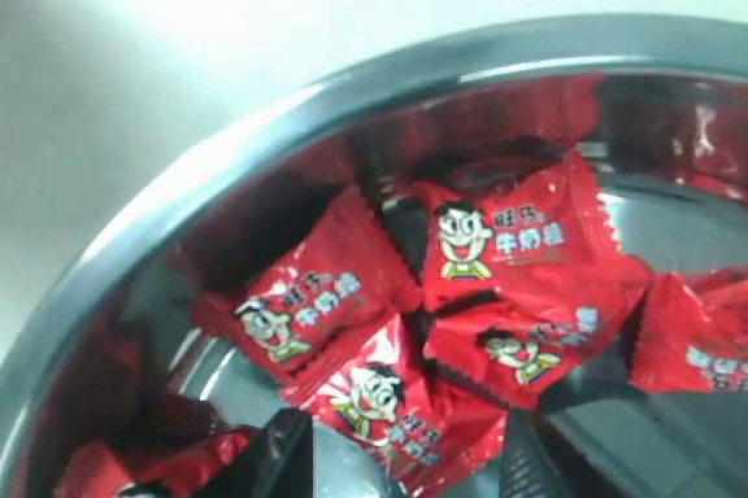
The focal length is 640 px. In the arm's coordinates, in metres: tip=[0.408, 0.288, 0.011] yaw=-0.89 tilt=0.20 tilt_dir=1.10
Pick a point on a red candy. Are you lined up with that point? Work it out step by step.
Red candy: at (725, 330)
Going straight down, the gripper lands at: (413, 440)
Gap right in the image ≈ 0.057 m
Gap up in the image ≈ 0.024 m
Image right, in the arm's axes = (cos(yaw), sin(yaw)) = (cos(-0.89), sin(-0.89)) = (0.629, -0.777)
Image up, in the arm's axes = (-sin(yaw), cos(yaw)) = (0.777, 0.629)
Move = gap right · image right + gap up · image up = 0.057 · (0.629, -0.777) + 0.024 · (0.777, 0.629) = (0.055, -0.029) m
Target = tip + move = (0.408, 0.288) + (0.055, -0.029) = (0.463, 0.259) m
Length of the move = √(0.055² + (-0.029)²) = 0.062 m
Lined up (within 0.02 m)? 0.062 ≥ 0.02, so no
